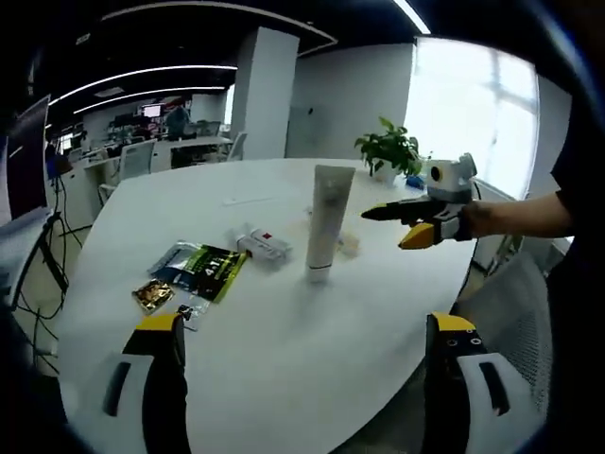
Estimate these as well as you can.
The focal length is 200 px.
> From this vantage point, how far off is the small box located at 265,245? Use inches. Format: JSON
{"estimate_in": 13.7}
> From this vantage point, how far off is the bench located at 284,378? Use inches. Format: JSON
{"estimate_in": 6.9}
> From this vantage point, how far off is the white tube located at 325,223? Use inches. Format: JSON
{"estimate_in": 10.7}
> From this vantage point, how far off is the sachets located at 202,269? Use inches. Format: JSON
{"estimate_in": 12.0}
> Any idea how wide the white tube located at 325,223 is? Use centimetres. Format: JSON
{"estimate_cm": 4.5}
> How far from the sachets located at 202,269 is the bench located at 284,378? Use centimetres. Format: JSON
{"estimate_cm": 22.2}
